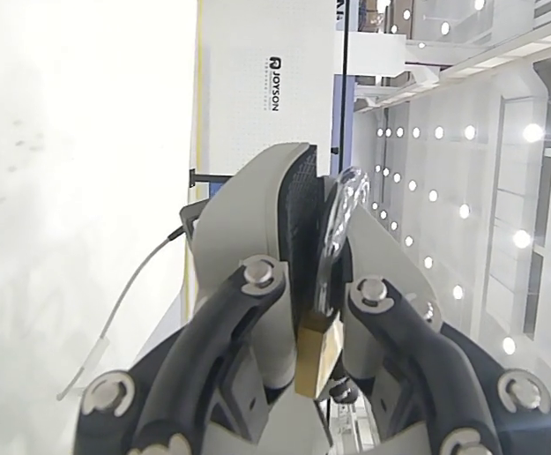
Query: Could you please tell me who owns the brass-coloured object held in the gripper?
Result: The photo can't show that.
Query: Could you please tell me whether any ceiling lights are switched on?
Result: Yes, many ceiling lights are on.
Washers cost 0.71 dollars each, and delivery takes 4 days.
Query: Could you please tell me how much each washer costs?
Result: 0.71 dollars
Query: I want to know how far the lock at pixel (318,358) is from the camera.
Result: 0.12 meters
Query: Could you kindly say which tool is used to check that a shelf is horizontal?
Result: A spirit level
Query: Determine the distance from the spot at pixel (542,7) to the lock at pixel (318,358).
Result: 5.44 meters
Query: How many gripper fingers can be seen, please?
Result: There are two gripper fingers.
